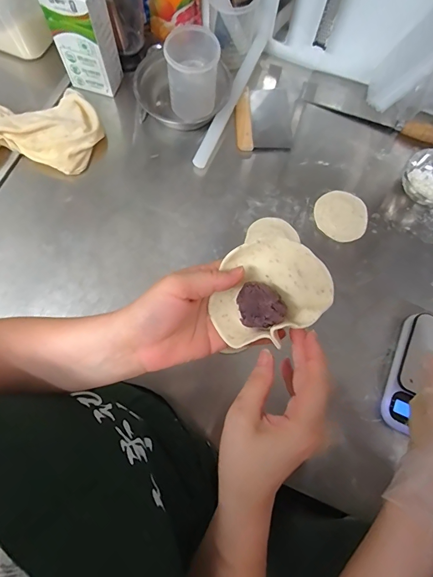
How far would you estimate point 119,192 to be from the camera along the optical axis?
70.4cm

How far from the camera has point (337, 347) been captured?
0.652m

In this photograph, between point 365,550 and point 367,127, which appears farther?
point 367,127

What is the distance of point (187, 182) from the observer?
2.357ft

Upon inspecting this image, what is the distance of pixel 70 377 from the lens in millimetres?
317

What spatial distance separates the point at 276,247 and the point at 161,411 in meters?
0.318

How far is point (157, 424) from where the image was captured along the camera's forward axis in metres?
0.474

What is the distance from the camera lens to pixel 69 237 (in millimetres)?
677

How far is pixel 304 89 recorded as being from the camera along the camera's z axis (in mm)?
820

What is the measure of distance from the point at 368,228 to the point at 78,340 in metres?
0.586

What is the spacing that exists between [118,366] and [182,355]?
0.055 m

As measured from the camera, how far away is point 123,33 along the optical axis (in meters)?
0.747

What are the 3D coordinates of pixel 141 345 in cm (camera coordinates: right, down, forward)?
(-6.0, 4.5, 28.9)

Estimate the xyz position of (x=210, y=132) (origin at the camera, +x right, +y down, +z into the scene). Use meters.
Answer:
(-0.012, -0.315, 0.730)

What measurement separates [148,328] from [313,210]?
51.8cm

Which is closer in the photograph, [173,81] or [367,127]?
[173,81]

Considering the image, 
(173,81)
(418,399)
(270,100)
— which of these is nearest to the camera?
(418,399)

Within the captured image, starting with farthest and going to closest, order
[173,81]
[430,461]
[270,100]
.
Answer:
1. [270,100]
2. [173,81]
3. [430,461]

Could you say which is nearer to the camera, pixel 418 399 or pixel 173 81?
pixel 418 399

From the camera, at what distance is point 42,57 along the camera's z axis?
778 millimetres

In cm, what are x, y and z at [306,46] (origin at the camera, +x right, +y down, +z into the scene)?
(18.6, -50.0, 74.8)

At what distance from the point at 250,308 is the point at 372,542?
253 millimetres

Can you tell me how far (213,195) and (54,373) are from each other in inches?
18.98
